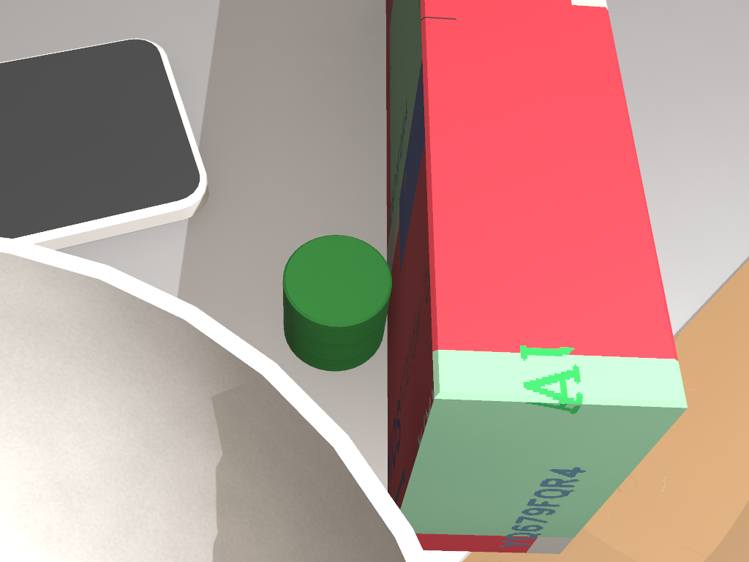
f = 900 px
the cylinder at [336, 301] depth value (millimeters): 219
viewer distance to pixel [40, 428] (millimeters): 181
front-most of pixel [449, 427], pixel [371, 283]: pixel [449, 427]
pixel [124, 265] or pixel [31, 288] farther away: pixel [124, 265]
